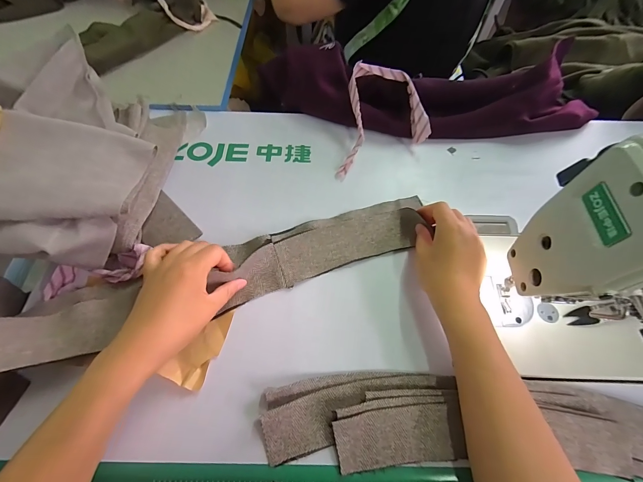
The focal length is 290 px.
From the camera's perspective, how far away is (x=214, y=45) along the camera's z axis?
585mm

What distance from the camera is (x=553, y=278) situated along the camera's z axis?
0.835 feet

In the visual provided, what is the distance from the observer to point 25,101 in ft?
1.227

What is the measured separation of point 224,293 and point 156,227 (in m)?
0.150

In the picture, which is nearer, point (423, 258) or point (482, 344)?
point (482, 344)

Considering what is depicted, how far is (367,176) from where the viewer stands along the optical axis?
1.472 ft

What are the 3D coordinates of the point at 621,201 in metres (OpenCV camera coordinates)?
(0.199, -0.026, 0.195)

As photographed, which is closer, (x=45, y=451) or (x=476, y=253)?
(x=45, y=451)

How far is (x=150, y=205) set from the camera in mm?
389

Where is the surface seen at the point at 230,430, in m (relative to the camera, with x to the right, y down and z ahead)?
(-0.091, 0.188, 0.291)

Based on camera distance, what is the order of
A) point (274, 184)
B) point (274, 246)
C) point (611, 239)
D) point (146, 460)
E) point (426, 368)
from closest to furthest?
point (611, 239)
point (146, 460)
point (426, 368)
point (274, 246)
point (274, 184)

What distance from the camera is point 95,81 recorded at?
15.77 inches

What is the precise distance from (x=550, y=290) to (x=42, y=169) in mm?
542

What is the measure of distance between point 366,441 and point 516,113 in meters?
0.516

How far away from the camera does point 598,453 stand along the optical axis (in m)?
0.281

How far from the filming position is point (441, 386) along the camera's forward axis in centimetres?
30.7

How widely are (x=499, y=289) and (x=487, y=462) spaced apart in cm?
18.5

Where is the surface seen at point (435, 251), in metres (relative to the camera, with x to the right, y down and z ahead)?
(0.127, 0.012, 0.327)

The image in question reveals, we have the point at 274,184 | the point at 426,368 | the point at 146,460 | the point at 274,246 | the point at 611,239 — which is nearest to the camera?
the point at 611,239

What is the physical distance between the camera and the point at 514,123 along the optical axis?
47.7 centimetres

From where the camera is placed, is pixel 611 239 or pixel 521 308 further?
pixel 521 308

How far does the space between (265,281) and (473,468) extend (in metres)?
0.278

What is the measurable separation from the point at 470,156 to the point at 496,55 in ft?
2.029
